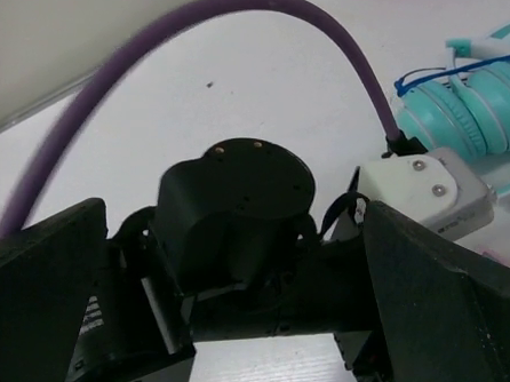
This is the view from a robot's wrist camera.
(1) how far from the light blue ear cup at (435, 117) are the gripper tips right now
[meters] A rough figure will do.
Solution: 0.31
